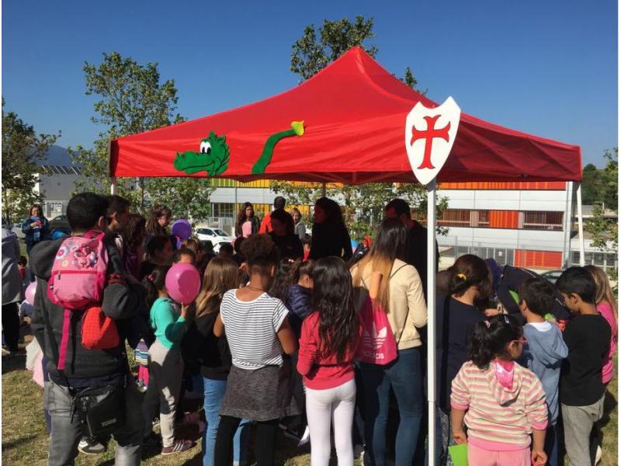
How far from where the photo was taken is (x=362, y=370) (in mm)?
3094

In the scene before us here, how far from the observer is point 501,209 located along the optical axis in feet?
107

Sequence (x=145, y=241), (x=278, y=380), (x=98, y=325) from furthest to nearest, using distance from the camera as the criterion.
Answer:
(x=145, y=241)
(x=278, y=380)
(x=98, y=325)

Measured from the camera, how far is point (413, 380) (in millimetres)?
3021

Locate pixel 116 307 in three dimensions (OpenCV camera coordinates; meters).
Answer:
(-0.90, 0.35, 2.34)

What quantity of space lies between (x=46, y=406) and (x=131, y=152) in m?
2.12

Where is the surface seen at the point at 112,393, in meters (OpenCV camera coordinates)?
(-0.99, 0.80, 2.50)

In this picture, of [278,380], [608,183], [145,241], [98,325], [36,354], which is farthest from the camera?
[608,183]

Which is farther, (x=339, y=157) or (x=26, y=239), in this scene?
(x=26, y=239)

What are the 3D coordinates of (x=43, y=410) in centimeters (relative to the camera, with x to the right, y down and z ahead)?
(-232, 154, 437)

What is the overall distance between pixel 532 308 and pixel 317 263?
55.2 inches

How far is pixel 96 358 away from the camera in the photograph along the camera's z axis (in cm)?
247

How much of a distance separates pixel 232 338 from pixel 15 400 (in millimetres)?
3035

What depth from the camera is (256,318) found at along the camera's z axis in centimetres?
276

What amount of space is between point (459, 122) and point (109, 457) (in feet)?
10.9

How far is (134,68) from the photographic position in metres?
11.1

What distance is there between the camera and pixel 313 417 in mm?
2879

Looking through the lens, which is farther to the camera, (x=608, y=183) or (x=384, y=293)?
(x=608, y=183)

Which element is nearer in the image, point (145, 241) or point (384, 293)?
point (384, 293)

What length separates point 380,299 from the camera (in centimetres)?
295

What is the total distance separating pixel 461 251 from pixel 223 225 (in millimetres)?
16133

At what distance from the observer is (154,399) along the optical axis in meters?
3.70

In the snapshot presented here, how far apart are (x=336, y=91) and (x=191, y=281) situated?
1.93 m
